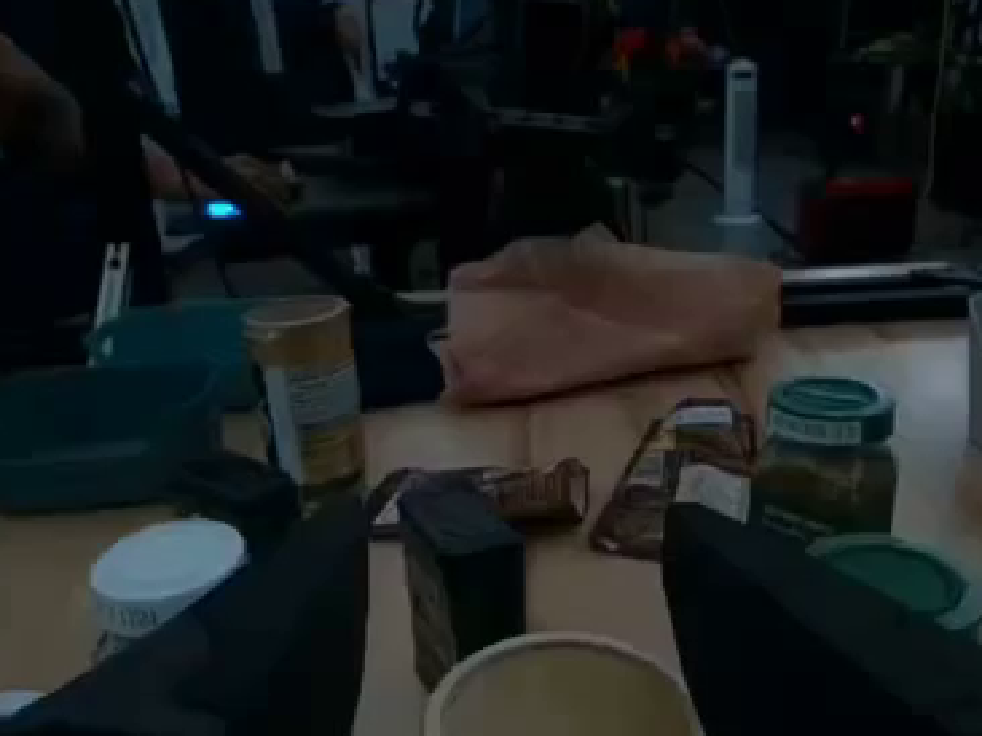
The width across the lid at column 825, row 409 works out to 4.2 centimetres.
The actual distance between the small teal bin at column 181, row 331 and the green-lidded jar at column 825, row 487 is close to 53.9 centimetres.
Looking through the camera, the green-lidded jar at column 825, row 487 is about 31.7 centimetres away.
